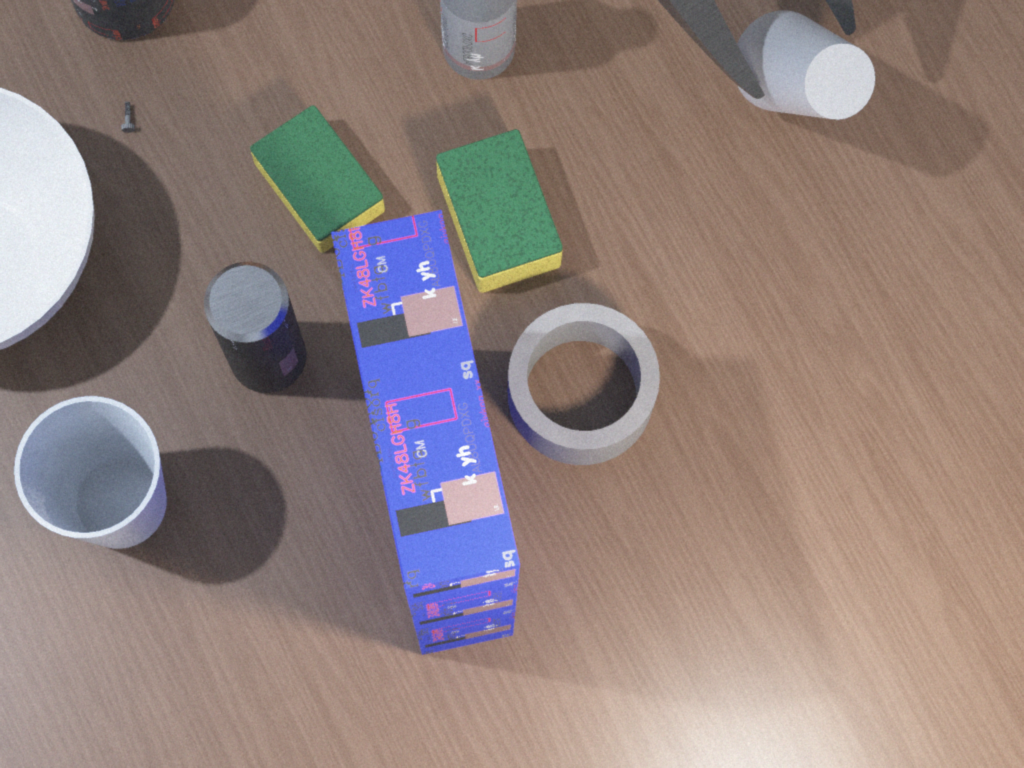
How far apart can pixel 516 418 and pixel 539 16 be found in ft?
1.008

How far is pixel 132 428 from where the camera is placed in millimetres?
1263

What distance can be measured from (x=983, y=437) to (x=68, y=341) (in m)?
0.633

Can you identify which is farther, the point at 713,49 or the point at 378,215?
the point at 378,215

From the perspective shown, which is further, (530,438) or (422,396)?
(530,438)

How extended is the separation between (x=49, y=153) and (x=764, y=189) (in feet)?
1.635

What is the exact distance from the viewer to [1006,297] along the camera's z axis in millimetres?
1379

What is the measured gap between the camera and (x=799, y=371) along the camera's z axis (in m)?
1.363

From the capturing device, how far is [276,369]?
1.302 meters

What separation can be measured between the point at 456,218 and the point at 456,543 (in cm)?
37.1

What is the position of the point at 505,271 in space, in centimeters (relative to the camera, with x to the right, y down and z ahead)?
(-0.4, -7.7, 134.6)

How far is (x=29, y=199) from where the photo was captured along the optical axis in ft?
4.528

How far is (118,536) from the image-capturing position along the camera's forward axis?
1248 millimetres

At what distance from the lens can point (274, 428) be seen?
1.349 metres

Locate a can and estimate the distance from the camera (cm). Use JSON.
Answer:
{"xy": [256, 326], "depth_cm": 122.8}

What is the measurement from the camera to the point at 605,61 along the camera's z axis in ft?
4.663

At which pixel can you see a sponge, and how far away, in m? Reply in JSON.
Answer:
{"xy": [317, 177], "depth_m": 1.363}

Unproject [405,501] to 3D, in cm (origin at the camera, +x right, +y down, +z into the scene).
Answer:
(-5.7, 6.2, 105.0)
